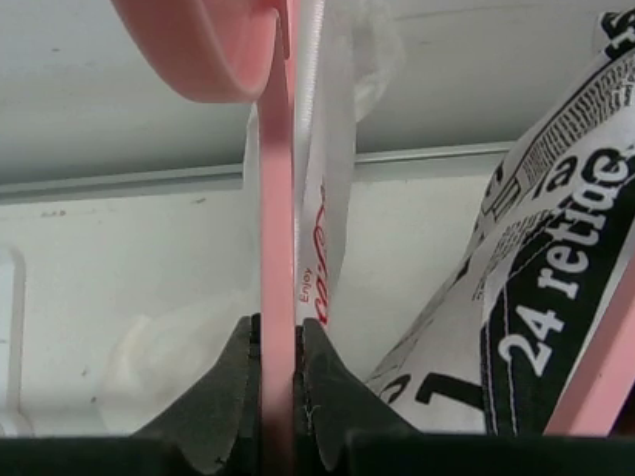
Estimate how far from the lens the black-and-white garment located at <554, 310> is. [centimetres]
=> About 18.5 cm
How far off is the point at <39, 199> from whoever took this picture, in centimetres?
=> About 61.9 cm
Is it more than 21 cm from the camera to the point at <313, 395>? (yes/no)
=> No
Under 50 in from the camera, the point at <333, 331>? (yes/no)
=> Yes
